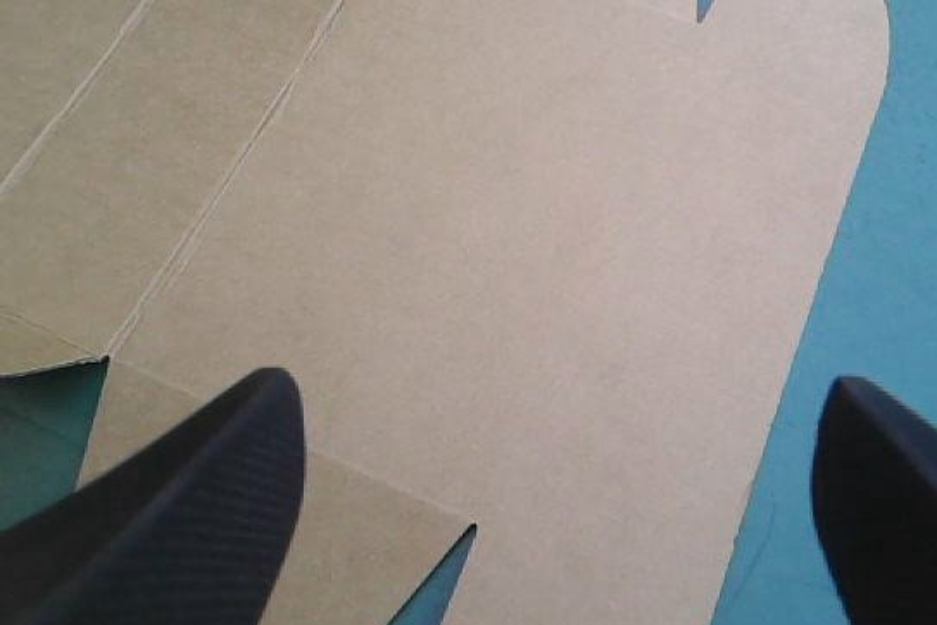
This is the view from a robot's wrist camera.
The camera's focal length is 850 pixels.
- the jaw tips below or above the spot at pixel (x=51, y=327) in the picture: below
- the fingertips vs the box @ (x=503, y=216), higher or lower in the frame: lower
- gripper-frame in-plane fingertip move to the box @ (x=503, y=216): 1.0 inches left / 2.9 inches down
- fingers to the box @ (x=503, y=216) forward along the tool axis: 10.9 inches
